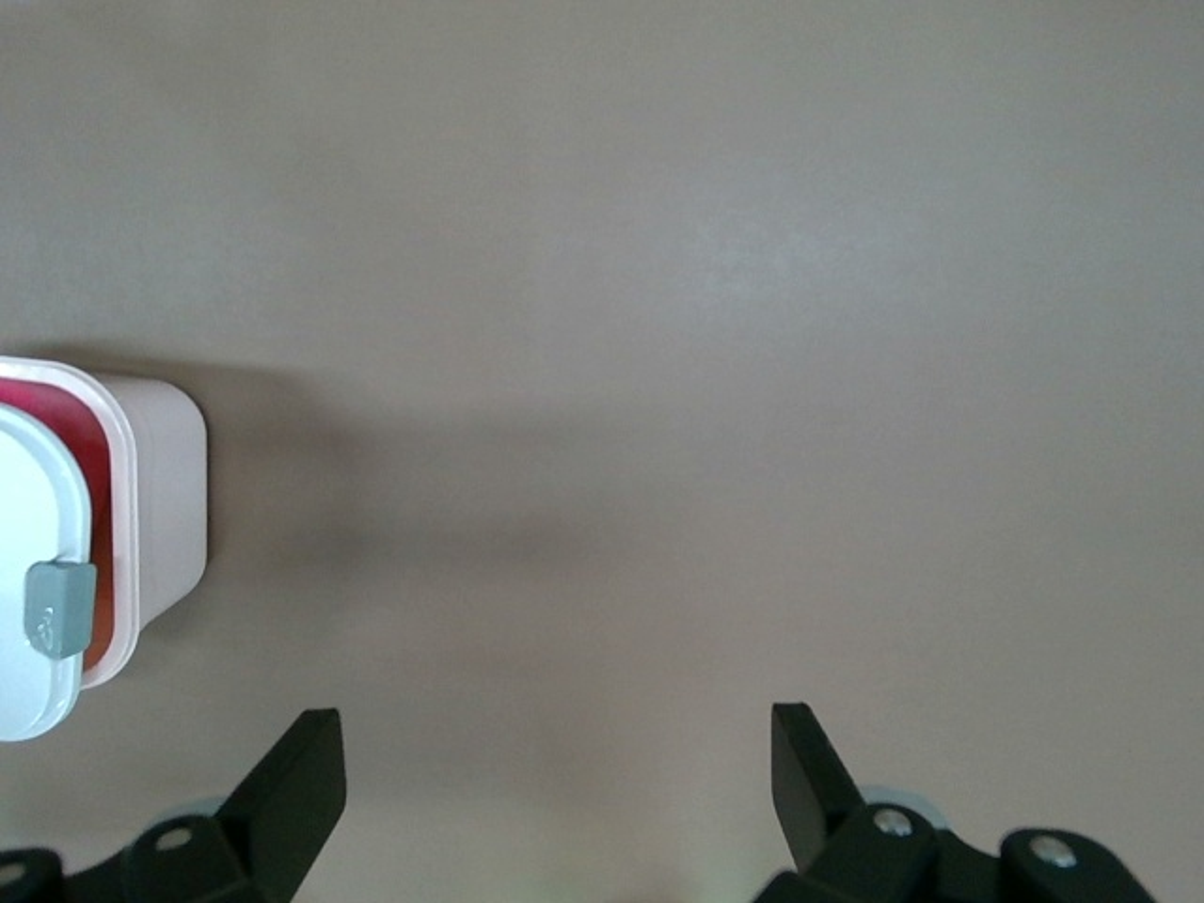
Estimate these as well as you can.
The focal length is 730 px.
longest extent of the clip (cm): 6.5
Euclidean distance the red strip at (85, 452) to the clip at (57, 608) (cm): 10.2
